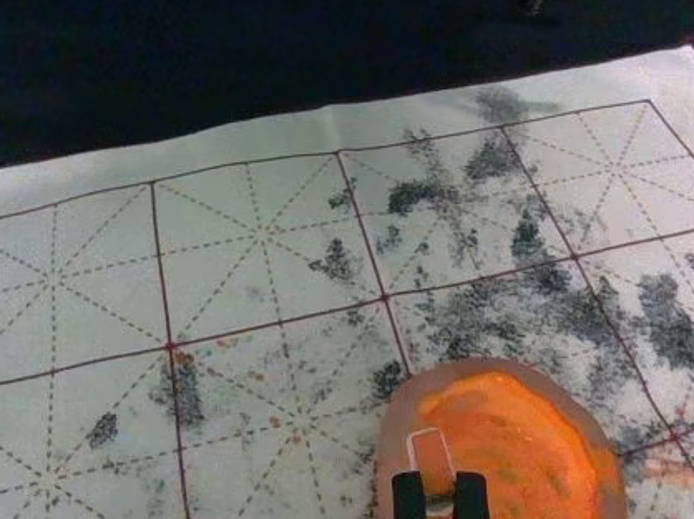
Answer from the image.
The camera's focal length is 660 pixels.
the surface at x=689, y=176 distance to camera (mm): 347
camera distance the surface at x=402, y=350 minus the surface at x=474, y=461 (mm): 45
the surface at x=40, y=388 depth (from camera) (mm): 285
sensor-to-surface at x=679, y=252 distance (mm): 316
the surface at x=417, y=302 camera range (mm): 303
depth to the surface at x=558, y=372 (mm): 279
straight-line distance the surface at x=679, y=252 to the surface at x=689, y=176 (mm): 57
